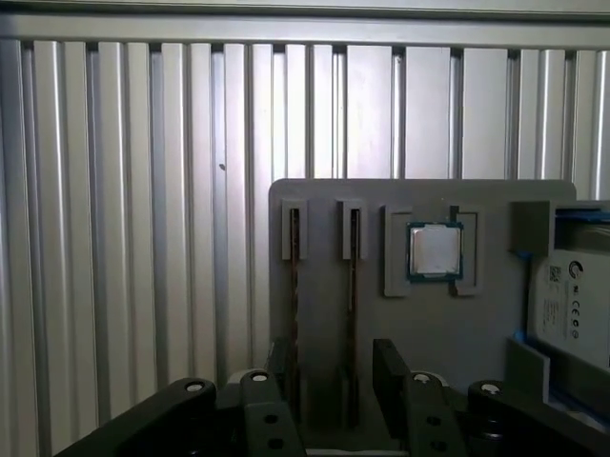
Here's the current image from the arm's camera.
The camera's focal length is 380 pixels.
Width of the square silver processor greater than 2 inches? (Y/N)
N.
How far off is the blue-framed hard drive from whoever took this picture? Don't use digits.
Eight inches.
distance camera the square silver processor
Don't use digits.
Nine inches.
